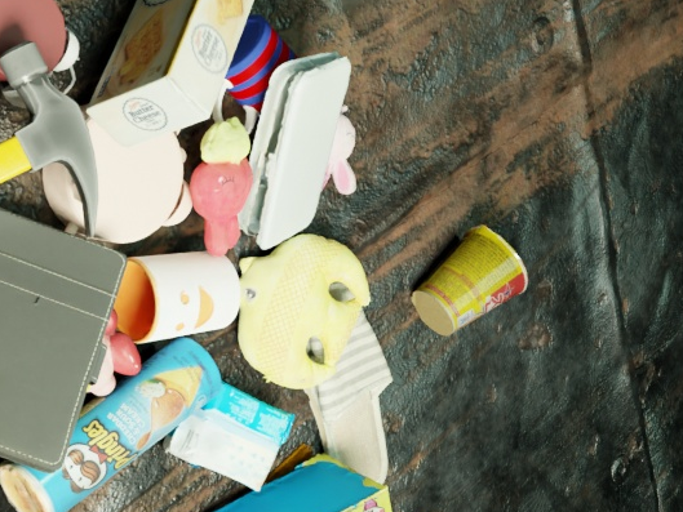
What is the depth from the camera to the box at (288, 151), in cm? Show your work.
Edges: (313, 55), (268, 249)
Physical span parallel to the image plane ≈ 20.2 cm
Span in the image = √((313 - 268)² + (249 - 55)²) = 199 px
Focal length ≈ 1180 px
Distance = focal length × physical span / span in the image = 1180 × 20.2 / 199 = 119.8 cm
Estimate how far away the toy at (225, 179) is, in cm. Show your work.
Edges: (238, 119), (206, 251)
Physical span parallel to the image plane ≈ 13.3 cm
Span in the image = √((238 - 206)² + (251 - 119)²) = 136 px
Distance = focal length × physical span / span in the image = 1180 × 13.3 / 136 = 115.4 cm
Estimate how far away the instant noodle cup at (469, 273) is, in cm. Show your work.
Edges: (510, 245), (431, 330)
Physical span parallel to the image plane ≈ 13.9 cm
Span in the image = √((510 - 431)² + (330 - 245)²) = 116 px
Distance = focal length × physical span / span in the image = 1180 × 13.9 / 116 = 141.4 cm
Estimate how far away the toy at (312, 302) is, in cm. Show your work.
Edges: (305, 233), (305, 390)
Physical span parallel to the image plane ≈ 16.8 cm
Span in the image = 390 - 233 = 157 px
Distance = focal length × physical span / span in the image = 1180 × 16.8 / 157 = 126.3 cm
